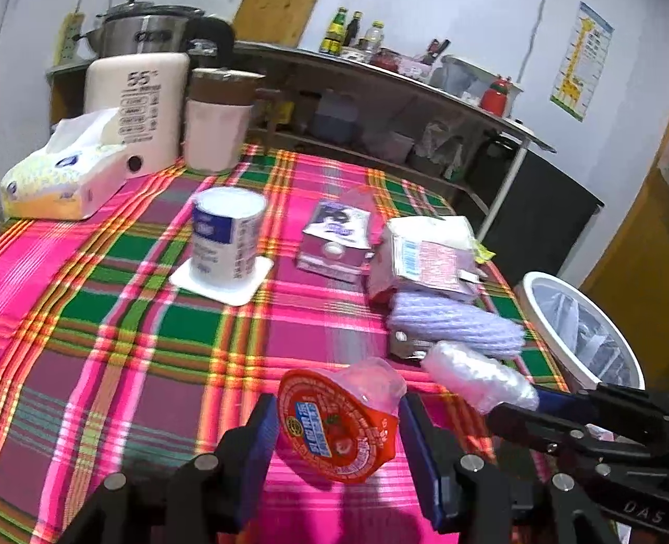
<question>What's the camera depth reading for the red-lidded jelly cup at (337, 431)? Give it in metres.</question>
<answer>0.094</answer>
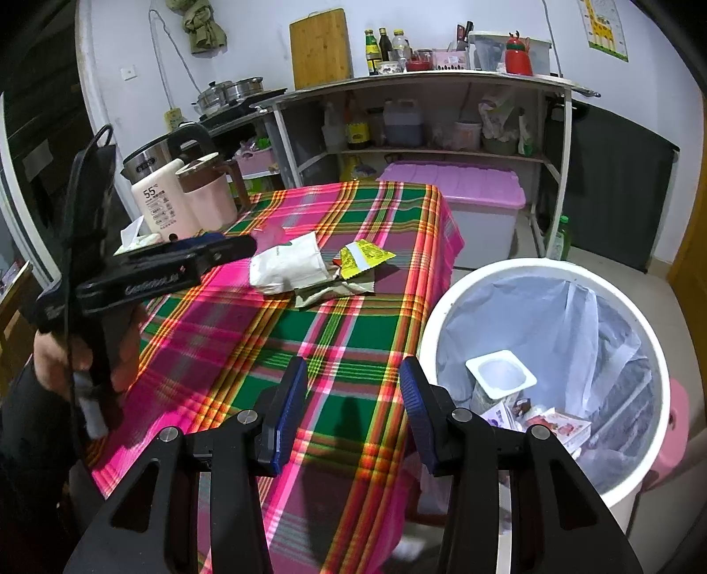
<question>What's the camera depth reading for the greenish crumpled wrapper at (336, 289)? Give it in metres.</question>
<answer>0.250</answer>
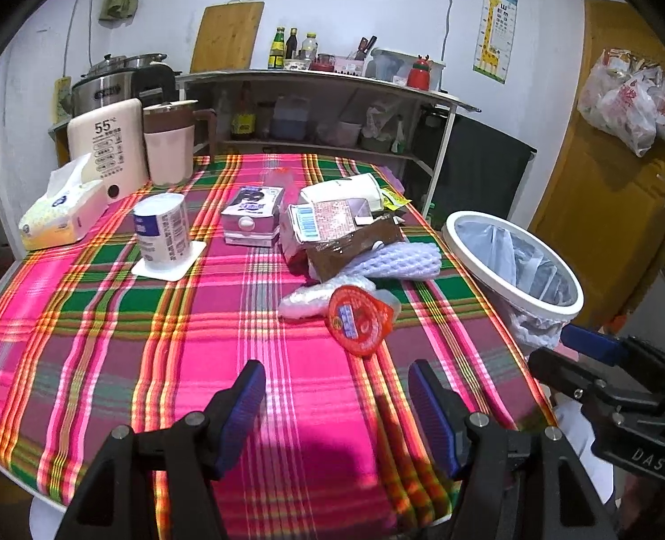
<question>What's the camera depth reading for the red-lidded plastic jelly cup at (360, 318)? Give it in metres.</question>
<answer>0.165</answer>
